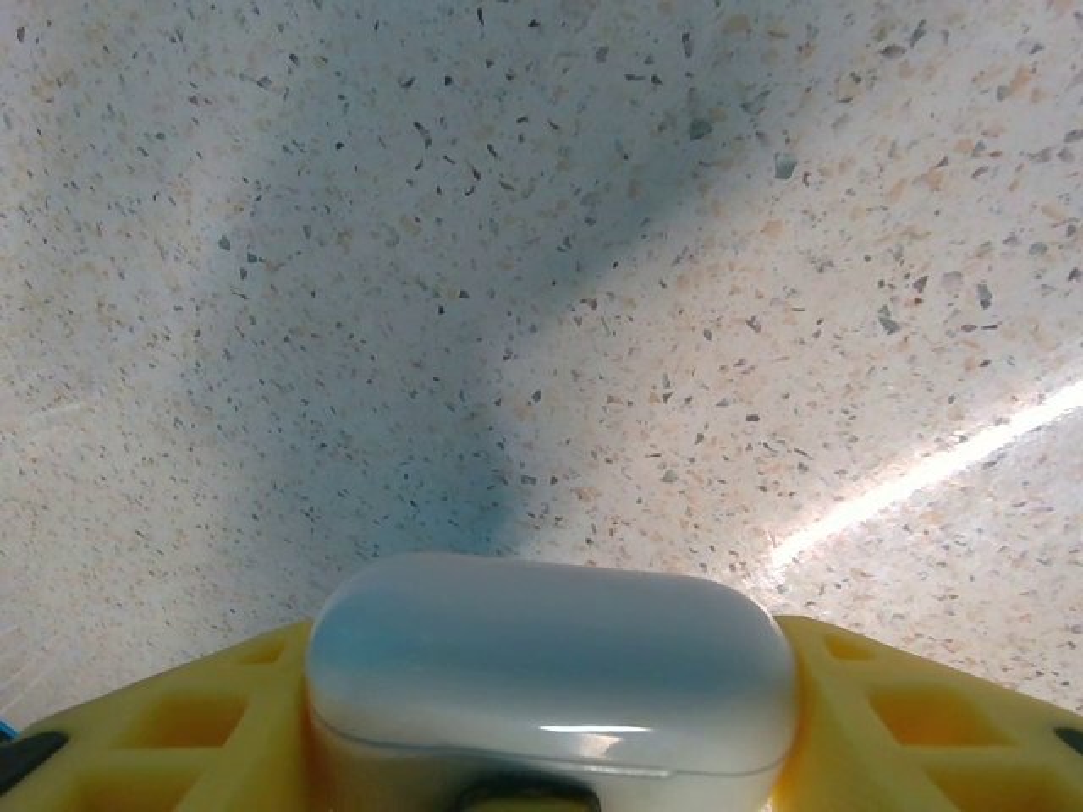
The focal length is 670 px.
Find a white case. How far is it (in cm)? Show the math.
Position in the image: (550, 650)
Endpoints: (308, 682), (797, 682)
Span in pixels = 797 − 308 = 489 px
Real span ≈ 5.4 cm
Distance from the camera = focal length × real span / span in pixels = 670 × 5.4 / 489 = 7.4 cm
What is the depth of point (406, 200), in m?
0.15
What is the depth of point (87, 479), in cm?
27.8
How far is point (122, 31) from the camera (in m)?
0.16
